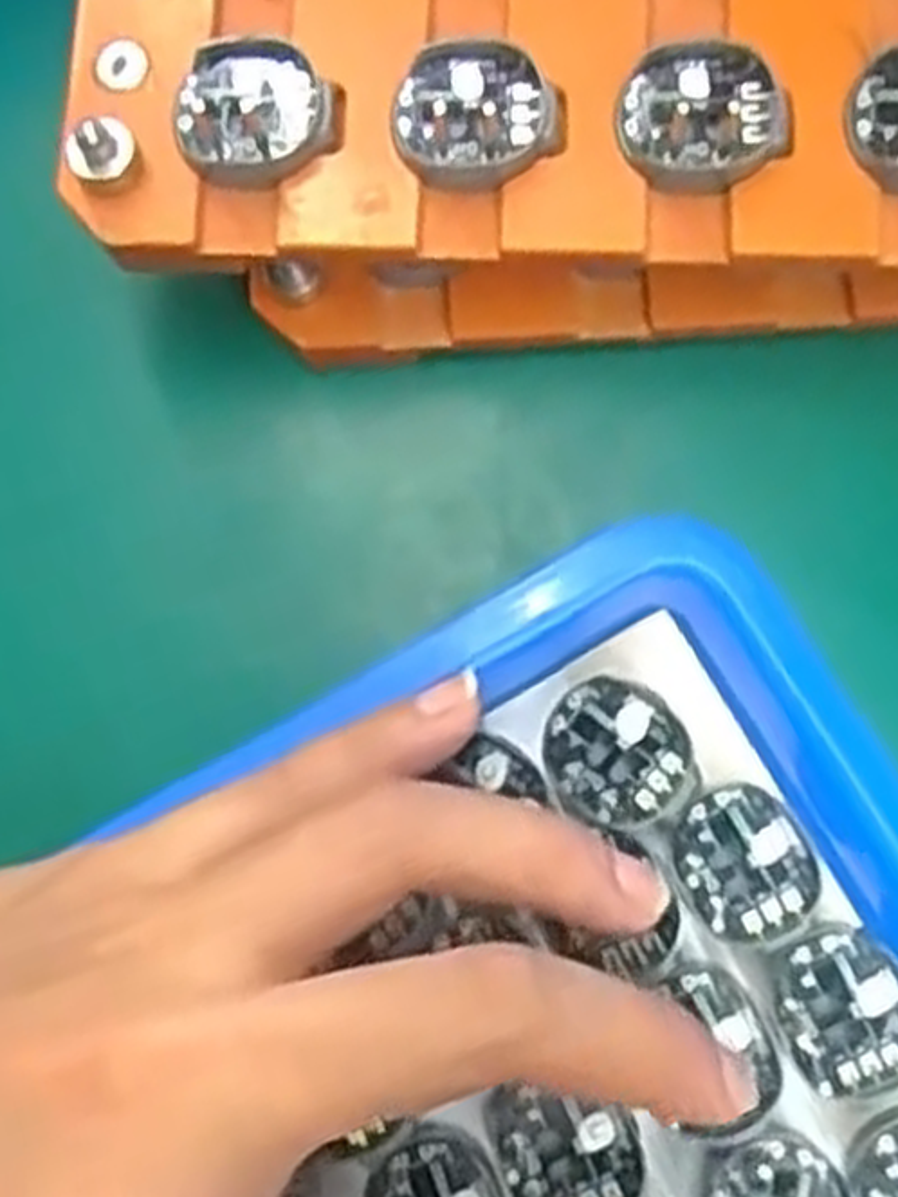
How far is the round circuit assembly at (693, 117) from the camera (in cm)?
24.3
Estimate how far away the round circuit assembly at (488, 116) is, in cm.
24.6
